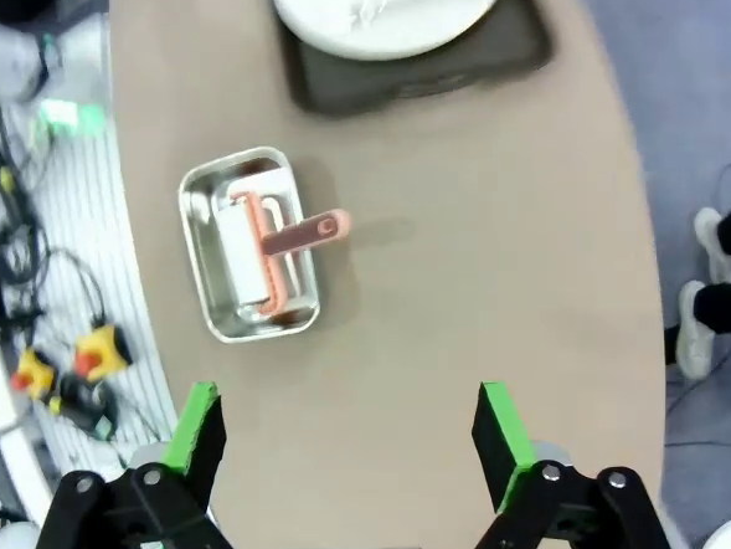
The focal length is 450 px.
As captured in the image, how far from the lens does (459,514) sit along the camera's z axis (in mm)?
484

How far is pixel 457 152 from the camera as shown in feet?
1.45

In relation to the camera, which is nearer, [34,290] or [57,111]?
[57,111]

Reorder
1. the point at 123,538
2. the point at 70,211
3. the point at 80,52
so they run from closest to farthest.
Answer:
the point at 123,538 < the point at 80,52 < the point at 70,211

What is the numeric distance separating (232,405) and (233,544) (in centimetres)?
23.3

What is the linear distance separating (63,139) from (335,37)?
1.950 feet

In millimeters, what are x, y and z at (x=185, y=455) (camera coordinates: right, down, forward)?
(-45, 45, 101)

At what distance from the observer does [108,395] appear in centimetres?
71.9

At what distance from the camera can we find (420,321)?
1.533 feet

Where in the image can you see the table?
(484, 285)

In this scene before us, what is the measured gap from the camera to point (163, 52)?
49.1 cm

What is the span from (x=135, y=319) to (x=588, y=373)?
0.69 meters

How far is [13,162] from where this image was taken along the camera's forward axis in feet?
2.33

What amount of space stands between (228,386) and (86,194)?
0.47 meters

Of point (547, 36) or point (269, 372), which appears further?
point (269, 372)

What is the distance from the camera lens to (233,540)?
550mm

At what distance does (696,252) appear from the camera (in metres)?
1.17

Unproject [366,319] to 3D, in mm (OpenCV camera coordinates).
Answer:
(1, 48, 477)
